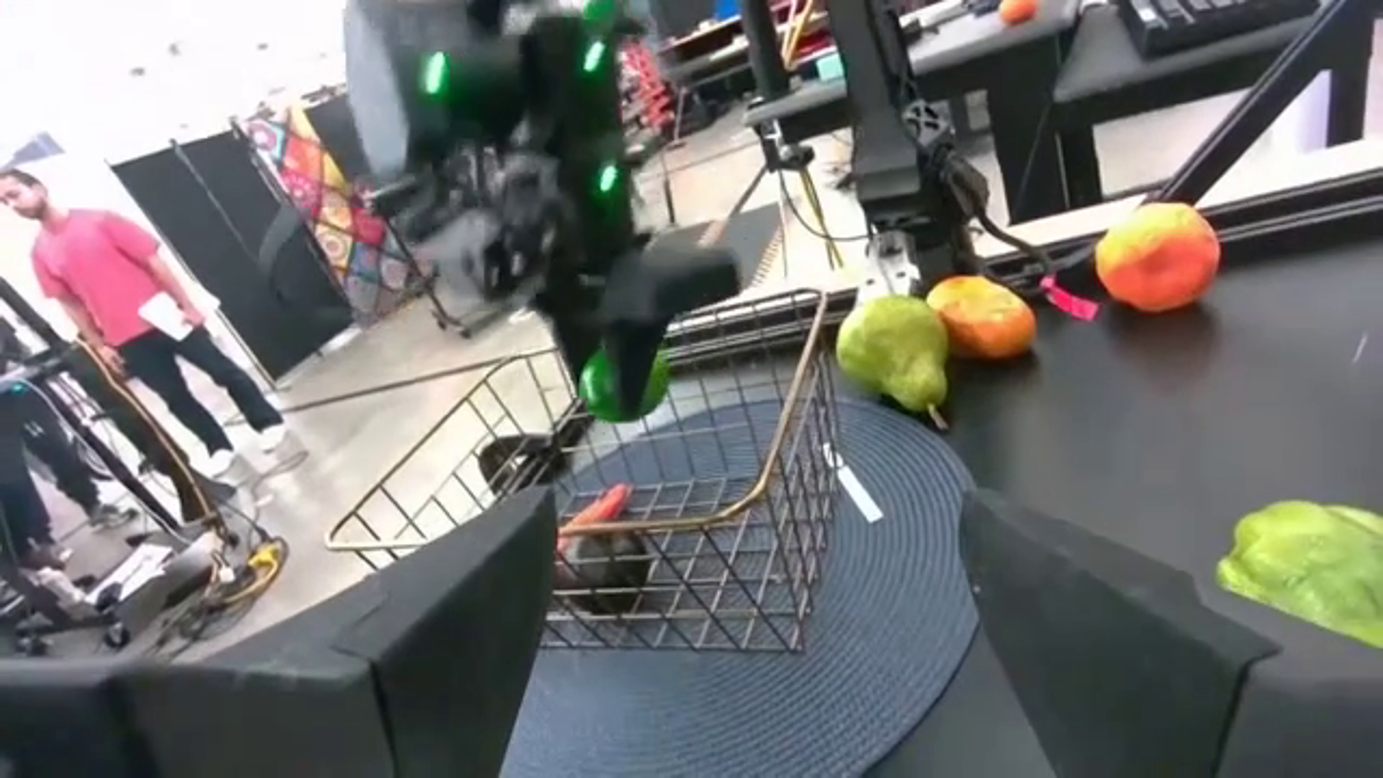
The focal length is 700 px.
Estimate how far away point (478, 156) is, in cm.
32.0
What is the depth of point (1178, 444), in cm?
39.1
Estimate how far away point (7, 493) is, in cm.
254.9
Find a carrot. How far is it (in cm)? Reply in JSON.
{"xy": [612, 498], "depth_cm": 54.3}
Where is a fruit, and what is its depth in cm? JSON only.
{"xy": [1159, 249], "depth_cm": 47.1}
